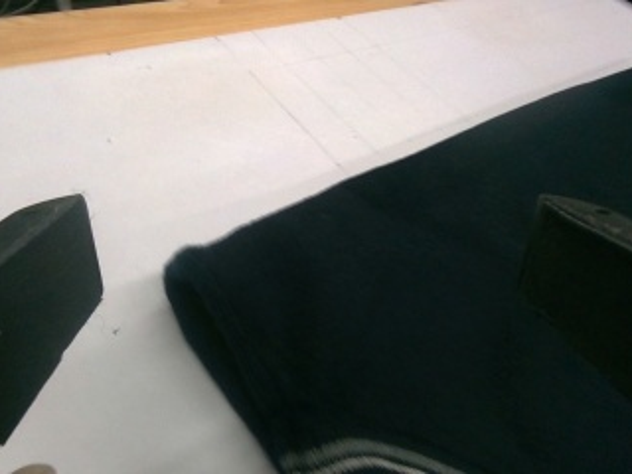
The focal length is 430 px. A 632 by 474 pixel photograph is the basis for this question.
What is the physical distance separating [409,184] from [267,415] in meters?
0.151

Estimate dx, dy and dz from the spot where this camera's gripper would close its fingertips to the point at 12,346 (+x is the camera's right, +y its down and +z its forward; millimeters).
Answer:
(-44, 21, -46)

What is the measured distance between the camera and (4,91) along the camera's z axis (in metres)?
0.232

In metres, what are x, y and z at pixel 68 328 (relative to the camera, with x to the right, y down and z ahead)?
(-0.045, 0.017, 0.075)

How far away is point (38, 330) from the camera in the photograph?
68mm

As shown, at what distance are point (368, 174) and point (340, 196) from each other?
0.079ft

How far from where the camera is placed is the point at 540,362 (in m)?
0.194

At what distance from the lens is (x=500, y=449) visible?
6.50 inches

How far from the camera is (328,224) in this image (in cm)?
20.9

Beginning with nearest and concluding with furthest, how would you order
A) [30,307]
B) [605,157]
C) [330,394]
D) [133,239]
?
[30,307] → [330,394] → [133,239] → [605,157]

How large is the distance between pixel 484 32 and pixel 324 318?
0.376m

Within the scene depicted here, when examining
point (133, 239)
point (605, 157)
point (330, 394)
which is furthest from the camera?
point (605, 157)

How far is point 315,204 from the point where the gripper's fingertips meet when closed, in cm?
10.5

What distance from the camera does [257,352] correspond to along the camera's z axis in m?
0.155

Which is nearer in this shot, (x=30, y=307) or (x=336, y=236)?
(x=30, y=307)

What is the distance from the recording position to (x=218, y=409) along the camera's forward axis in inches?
6.10

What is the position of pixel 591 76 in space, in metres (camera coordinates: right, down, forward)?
(0.255, -0.149, 0.412)

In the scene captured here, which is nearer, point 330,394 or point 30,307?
point 30,307

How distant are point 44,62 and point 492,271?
290 millimetres

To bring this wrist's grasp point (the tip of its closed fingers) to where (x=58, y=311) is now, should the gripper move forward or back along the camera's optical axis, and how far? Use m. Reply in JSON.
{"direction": "back", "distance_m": 0.035}

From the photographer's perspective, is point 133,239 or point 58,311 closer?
point 58,311

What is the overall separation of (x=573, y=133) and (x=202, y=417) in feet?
1.036

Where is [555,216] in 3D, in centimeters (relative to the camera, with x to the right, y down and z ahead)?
(4.4, -0.4, 8.1)

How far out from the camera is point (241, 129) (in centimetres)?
25.5

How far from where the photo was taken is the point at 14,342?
62 mm

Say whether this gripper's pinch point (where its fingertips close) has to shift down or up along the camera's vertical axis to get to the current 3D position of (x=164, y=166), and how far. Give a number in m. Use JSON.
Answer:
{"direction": "up", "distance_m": 0.033}

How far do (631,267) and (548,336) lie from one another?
15.4cm
